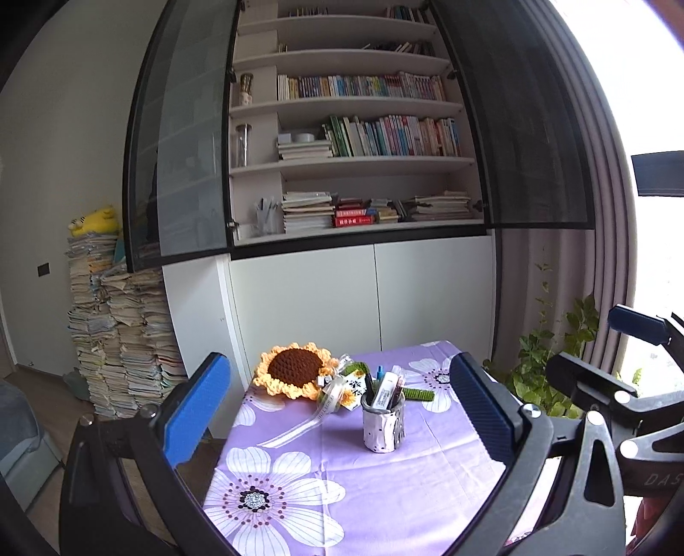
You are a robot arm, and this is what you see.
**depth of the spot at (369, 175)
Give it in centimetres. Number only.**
115.1

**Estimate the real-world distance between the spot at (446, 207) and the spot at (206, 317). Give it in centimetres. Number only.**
104.0

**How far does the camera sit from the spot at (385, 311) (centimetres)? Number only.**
94.2

